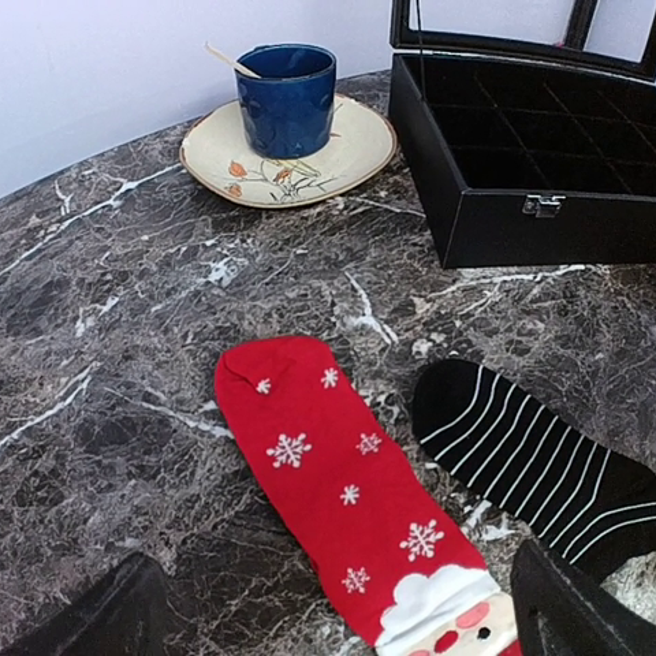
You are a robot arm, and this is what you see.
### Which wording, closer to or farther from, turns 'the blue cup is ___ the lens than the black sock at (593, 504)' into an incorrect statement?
closer to

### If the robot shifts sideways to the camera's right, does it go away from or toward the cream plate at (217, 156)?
away from

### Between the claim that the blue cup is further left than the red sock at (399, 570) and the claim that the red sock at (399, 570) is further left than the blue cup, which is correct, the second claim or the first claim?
the first claim

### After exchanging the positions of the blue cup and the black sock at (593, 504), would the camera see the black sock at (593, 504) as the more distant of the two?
yes

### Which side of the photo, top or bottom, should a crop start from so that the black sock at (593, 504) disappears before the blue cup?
bottom

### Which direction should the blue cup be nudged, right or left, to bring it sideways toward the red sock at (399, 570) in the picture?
right

